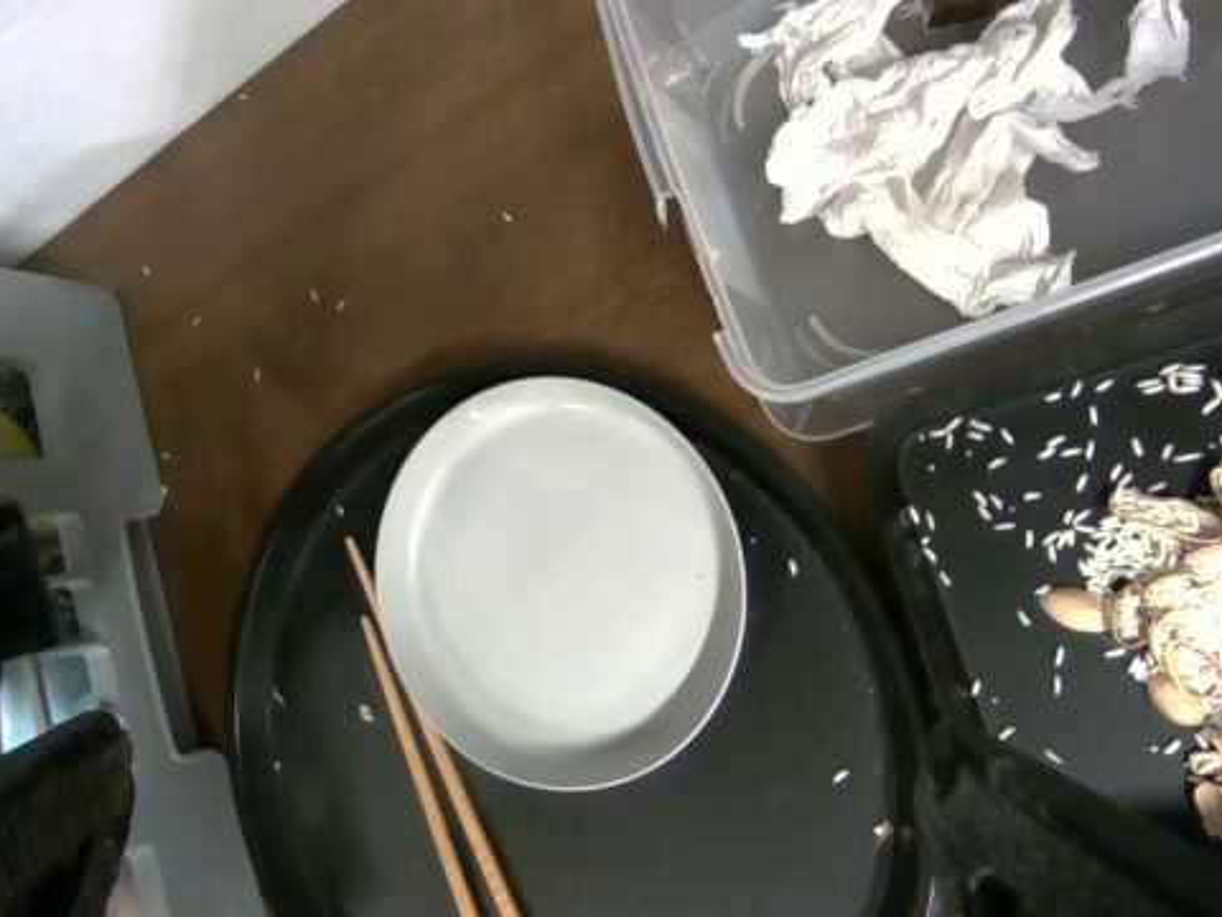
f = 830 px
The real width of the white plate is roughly 177 millimeters.
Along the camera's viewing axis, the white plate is 393 millimeters out.
